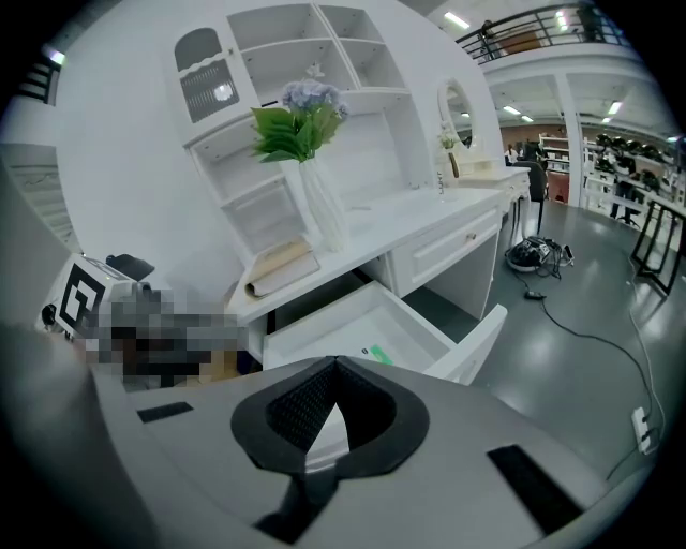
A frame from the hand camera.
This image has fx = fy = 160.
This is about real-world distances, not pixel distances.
The distance separating the point at (318, 249) and the point at (274, 253) is roughly 0.120 m.
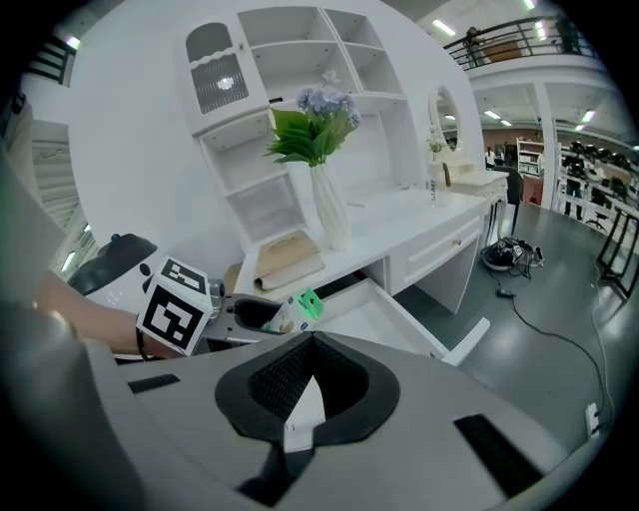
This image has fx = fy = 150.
The distance separating the point at (419, 182) and the point at (261, 365) is roughly 1.040 m.
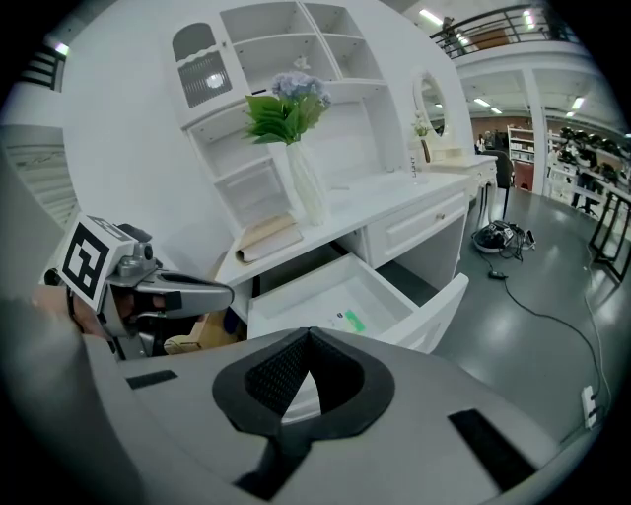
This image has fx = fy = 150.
The distance separating the point at (287, 325) and the point at (211, 326) is roughly 0.221 m.
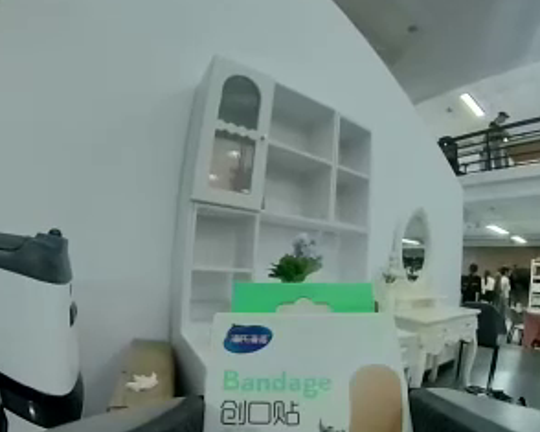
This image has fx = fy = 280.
The distance separating the point at (114, 182) and the point at (199, 423) is roughly 1.253 m.
